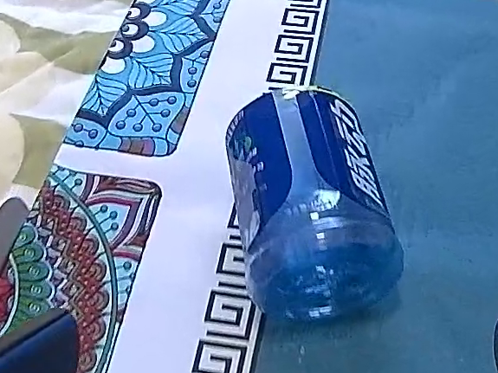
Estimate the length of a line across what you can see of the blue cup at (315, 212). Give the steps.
Actual span ~ 10.3 cm
Endpoints: (294, 87), (334, 320)
Span in the image = sqrt((334 - 294)**2 + (320 - 87)**2) = 236 px
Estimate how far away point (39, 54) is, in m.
0.66
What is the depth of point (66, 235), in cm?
31.6
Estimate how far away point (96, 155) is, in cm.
34.4
